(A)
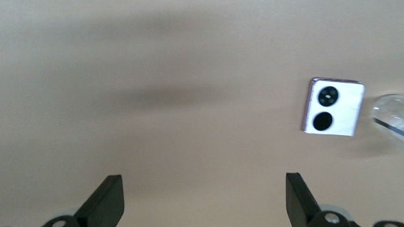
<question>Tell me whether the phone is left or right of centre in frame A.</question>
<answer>right</answer>
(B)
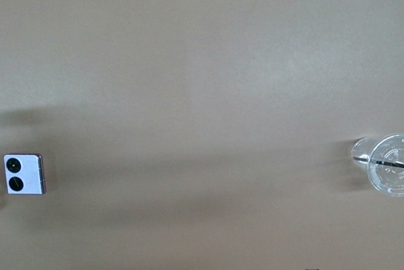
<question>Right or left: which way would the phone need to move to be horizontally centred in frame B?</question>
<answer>right</answer>
